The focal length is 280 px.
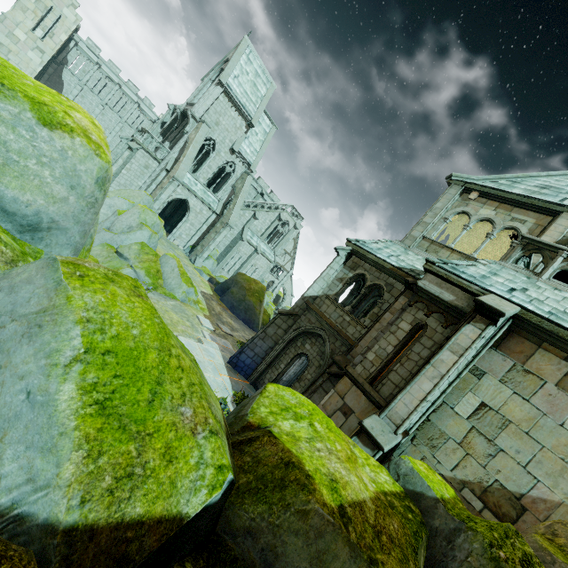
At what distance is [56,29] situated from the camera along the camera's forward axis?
35.6 metres

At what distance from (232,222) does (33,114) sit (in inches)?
1088

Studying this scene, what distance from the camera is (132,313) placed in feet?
7.00

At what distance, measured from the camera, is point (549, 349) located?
6777 mm

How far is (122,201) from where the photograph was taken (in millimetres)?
23078

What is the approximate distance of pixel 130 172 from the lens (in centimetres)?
2769

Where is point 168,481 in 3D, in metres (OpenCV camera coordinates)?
(-0.67, 1.14, 1.64)

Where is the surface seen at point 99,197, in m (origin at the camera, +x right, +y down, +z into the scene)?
(-2.77, -1.30, 4.27)

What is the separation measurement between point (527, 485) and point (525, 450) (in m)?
0.66

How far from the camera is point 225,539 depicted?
211 centimetres

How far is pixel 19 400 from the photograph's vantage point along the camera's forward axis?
4.85ft

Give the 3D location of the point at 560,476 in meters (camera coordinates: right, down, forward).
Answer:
(5.67, 3.94, 5.82)

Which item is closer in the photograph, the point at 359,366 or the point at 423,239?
the point at 359,366

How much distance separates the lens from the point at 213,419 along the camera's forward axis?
7.04 ft

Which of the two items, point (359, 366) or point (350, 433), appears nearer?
point (350, 433)

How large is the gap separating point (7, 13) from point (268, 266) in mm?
42538

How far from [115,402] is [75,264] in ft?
3.91

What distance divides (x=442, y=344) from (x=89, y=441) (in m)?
8.35

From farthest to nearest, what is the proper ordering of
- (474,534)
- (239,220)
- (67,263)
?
(239,220) > (474,534) > (67,263)

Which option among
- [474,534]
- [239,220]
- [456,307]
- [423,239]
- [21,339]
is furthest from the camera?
[239,220]

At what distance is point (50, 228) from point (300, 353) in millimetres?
10969

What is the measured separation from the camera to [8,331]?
5.63 feet
